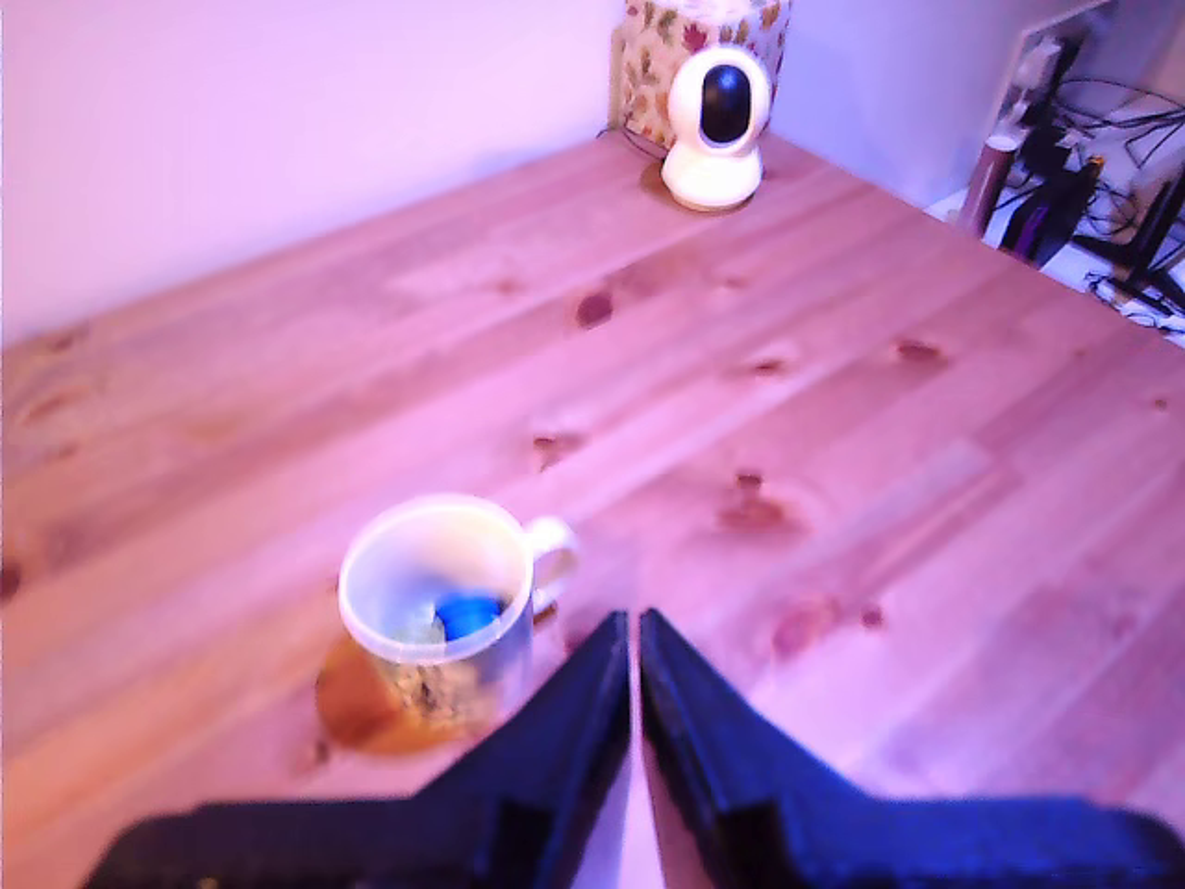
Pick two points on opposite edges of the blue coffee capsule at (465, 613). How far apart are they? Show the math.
Real span ≈ 2.9 cm
Edges: (442, 624), (496, 599)
Span in pixels = sqrt((496 - 442)^2 + (624 - 599)^2) = 60 px
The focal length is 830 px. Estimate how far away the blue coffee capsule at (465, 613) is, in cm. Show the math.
Depth = focal length * real span / span in pixels = 830 * 2.9 / 60 = 40.1 cm
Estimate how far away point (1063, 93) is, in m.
1.42
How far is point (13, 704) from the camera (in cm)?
40.7
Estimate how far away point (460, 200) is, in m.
0.72
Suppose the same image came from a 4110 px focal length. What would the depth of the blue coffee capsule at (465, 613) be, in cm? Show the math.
Depth = focal length * real span / span in pixels = 4110 * 2.9 / 60 = 198.7 cm
